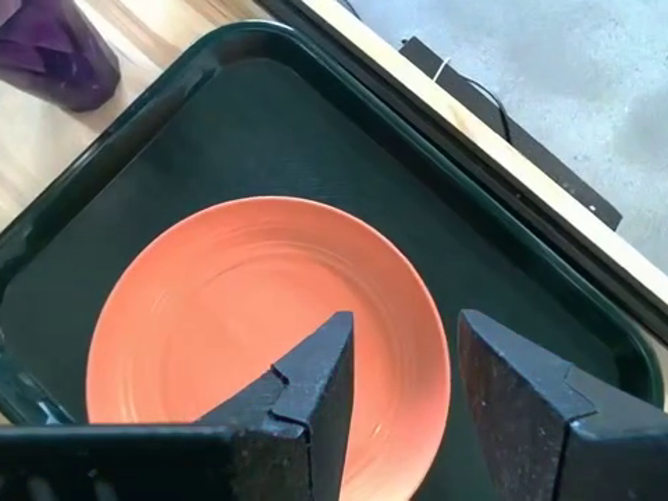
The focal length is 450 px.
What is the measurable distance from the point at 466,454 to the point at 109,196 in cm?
34.2

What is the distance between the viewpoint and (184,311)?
1.150ft

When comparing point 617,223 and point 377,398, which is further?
point 617,223

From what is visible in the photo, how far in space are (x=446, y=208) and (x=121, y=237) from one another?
256 mm

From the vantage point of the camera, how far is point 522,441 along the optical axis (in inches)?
2.78

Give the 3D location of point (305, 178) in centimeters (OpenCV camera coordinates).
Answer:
(-2.2, -5.7, 36.1)

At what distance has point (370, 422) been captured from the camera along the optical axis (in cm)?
32.9

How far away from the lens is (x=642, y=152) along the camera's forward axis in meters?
1.139

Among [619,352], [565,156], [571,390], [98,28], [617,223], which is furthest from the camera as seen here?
[565,156]

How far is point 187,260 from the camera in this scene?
342 millimetres

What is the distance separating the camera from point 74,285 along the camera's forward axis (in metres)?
0.366

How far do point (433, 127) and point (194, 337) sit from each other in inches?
9.54

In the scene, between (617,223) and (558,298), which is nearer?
(558,298)

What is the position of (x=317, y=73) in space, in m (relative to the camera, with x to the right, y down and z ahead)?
(-0.012, -0.140, 0.358)

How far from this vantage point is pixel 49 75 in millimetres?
324

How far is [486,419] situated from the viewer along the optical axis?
0.282 ft

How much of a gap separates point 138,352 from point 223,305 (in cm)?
6.8

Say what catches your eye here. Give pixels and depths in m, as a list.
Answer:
- orange-red plate (269, 327): 0.345 m
